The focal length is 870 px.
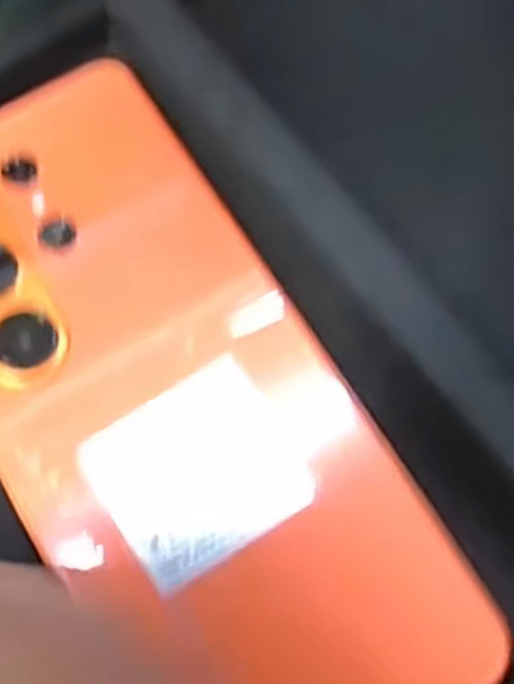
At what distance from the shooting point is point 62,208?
0.210 m

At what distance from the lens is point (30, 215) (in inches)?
8.17

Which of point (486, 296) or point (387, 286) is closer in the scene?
point (387, 286)

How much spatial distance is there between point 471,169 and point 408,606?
107 mm

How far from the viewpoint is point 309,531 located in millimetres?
195

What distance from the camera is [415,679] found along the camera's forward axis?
0.188 metres

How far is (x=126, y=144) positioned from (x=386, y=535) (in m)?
0.111

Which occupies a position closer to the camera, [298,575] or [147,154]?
[298,575]

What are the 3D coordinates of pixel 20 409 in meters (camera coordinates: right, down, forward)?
(-0.054, 0.016, 0.196)

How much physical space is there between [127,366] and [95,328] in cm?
1.2

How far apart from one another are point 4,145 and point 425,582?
0.460ft

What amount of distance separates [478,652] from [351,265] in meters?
0.085

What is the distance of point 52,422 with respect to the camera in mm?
196

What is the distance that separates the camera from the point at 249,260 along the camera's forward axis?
213mm

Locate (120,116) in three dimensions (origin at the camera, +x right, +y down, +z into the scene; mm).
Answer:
(-35, -58, 217)

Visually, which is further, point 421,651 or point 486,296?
point 486,296

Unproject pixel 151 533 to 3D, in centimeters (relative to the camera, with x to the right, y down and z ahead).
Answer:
(-2.4, 4.2, 19.4)

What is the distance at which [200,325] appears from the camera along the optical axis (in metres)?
0.207

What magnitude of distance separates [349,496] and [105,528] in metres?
0.054

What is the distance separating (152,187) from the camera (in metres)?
0.215

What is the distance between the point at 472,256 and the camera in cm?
23.1
